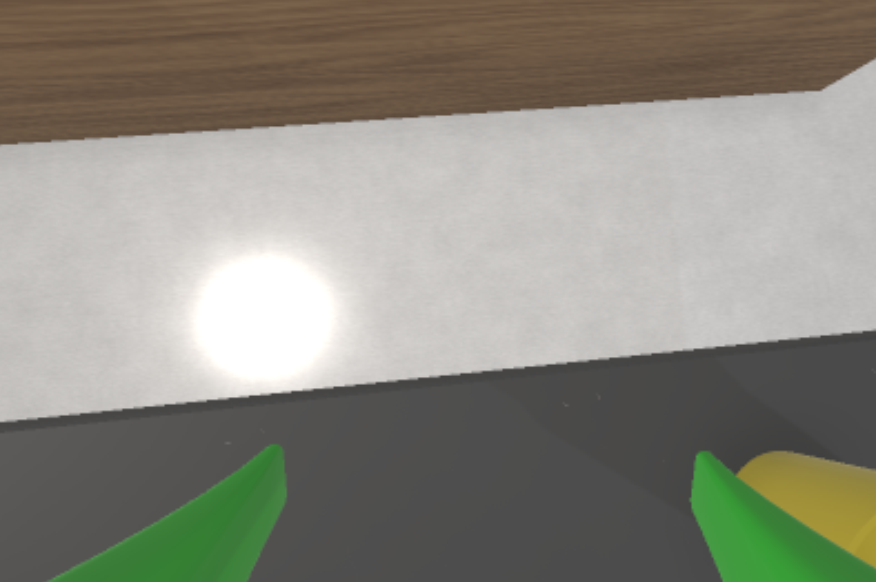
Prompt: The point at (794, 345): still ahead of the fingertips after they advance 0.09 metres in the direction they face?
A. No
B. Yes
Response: B. Yes

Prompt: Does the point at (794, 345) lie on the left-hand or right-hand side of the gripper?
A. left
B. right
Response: B. right

